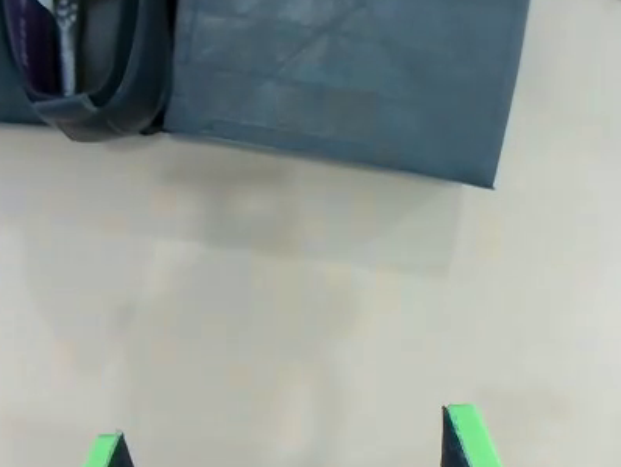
Question: Checking: how far is the spot at x=367, y=366 from my camera right now?
Answer: about 409 millimetres

Question: Tell me if the spot at x=565, y=444 is farther away than the spot at x=320, y=110.
Answer: yep

Question: closer one? the spot at x=358, y=81 / the spot at x=136, y=264
Answer: the spot at x=358, y=81

Question: For my depth test, please say which of the spot at x=105, y=102 and the spot at x=56, y=244 is the farther object.
Answer: the spot at x=56, y=244

